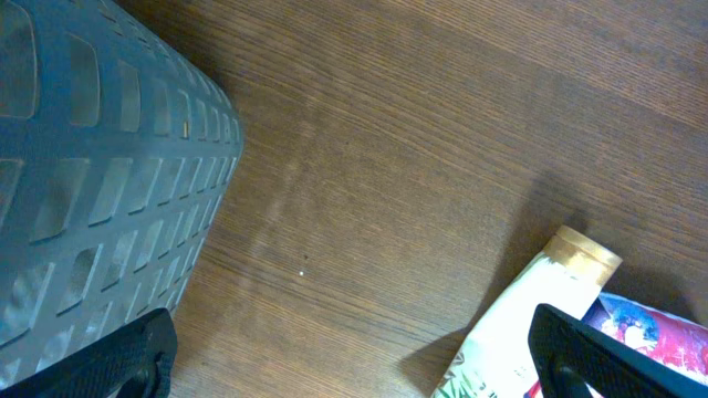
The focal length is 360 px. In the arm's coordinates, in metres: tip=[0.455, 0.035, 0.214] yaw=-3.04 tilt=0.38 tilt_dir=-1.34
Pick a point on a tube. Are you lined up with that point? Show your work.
Tube: at (561, 281)
Spot straight below the gripper: (367, 218)
Offset right in the picture ≈ 0.148 m
Offset up in the picture ≈ -0.041 m
Picture right, in the arm's axes = (cos(yaw), sin(yaw)) = (cos(-3.04), sin(-3.04)) = (-0.995, -0.101)
Picture up, in the arm's axes = (-sin(yaw), cos(yaw)) = (0.101, -0.995)
Move = offset right × picture right + offset up × picture up = 0.148 × (-0.995, -0.101) + (-0.041) × (0.101, -0.995) = (-0.151, 0.026) m
Target = tip + move = (0.455, 0.035) + (-0.151, 0.026) = (0.304, 0.061) m
Distance to move = √((-0.151)² + 0.026²) = 0.153 m
Lined up (within 0.02 m)? 0.153 ≥ 0.02, so no
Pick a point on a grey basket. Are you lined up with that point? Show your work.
Grey basket: at (122, 138)
Spot straight below the gripper: (367, 218)
Offset right in the picture ≈ -0.082 m
Offset up in the picture ≈ 0.052 m
Picture right, in the arm's axes = (cos(yaw), sin(yaw)) = (cos(-3.04), sin(-3.04)) = (-0.995, -0.101)
Picture up, in the arm's axes = (-sin(yaw), cos(yaw)) = (0.101, -0.995)
Move = offset right × picture right + offset up × picture up = -0.082 × (-0.995, -0.101) + 0.052 × (0.101, -0.995) = (0.087, -0.043) m
Target = tip + move = (0.455, 0.035) + (0.087, -0.043) = (0.542, -0.008) m
Distance to move = √(0.087² + (-0.043)²) = 0.097 m
Lined up (within 0.02 m)? 0.097 ≥ 0.02, so no
